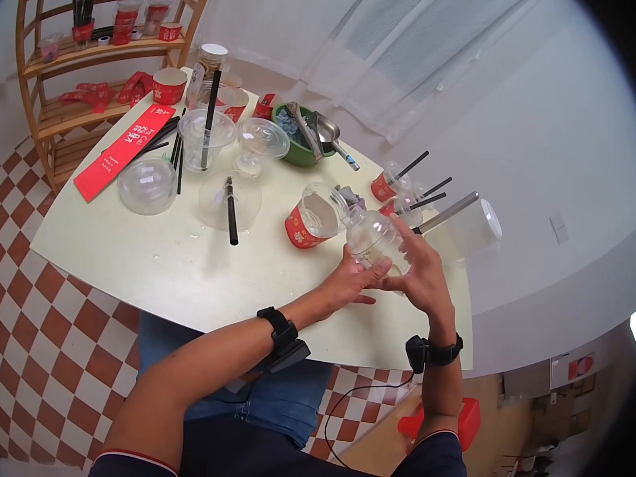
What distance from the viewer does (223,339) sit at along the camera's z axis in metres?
0.268

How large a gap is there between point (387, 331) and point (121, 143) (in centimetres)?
63.6

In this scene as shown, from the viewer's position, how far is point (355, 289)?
0.349 meters

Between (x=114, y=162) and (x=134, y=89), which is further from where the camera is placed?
(x=134, y=89)

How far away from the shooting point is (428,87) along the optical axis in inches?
47.92

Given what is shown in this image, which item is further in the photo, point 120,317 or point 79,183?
point 120,317

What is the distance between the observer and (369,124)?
1481 millimetres

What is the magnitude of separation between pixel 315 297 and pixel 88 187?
400mm

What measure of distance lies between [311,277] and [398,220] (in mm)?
183

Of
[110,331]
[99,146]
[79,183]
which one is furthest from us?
[110,331]

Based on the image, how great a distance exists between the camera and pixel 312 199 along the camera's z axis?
46.7 cm

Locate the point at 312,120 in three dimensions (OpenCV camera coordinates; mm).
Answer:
(-8, -291, 558)

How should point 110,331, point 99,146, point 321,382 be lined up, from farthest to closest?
point 110,331
point 321,382
point 99,146

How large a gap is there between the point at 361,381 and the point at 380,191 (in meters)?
1.163

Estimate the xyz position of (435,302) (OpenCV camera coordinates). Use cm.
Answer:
(17.7, 9.2, 32.5)

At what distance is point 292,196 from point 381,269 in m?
0.248

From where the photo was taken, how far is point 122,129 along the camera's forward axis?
1.027ft

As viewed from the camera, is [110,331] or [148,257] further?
[110,331]

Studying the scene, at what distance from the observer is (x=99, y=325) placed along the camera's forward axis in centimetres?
66.2

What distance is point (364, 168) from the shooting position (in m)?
0.703

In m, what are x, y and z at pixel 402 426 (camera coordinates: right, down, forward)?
(0.651, 1.319, 1.285)

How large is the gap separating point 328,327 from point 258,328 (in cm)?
15.8

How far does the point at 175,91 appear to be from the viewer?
38.1cm
